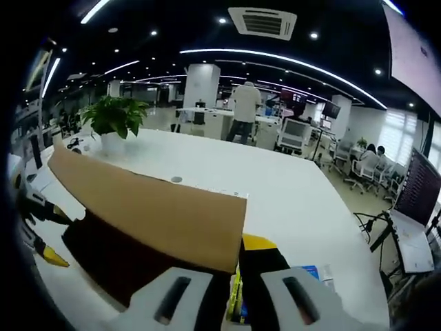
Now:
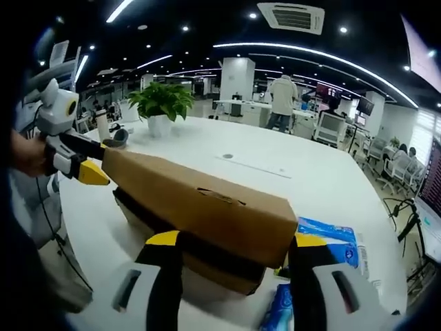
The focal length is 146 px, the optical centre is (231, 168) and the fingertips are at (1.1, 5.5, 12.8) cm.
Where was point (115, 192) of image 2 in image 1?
[63, 237]
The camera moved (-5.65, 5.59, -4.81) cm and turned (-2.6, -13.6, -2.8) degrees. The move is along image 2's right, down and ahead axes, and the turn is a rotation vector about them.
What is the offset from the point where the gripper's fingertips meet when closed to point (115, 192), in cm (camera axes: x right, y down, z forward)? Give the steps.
Same point in image 1: (63, 237)
Lens distortion: too large to triangulate
Estimated depth ≈ 20.7 cm
Right of the camera ≈ -22.1 cm
Down from the camera ≈ 4.5 cm
From the fingertips = (right, down, depth) - fingertips = (-22.1, 4.5, 20.7) - (1.1, 5.5, 12.8) = (-23.2, -1.0, 7.9) cm
Between the fingers? no
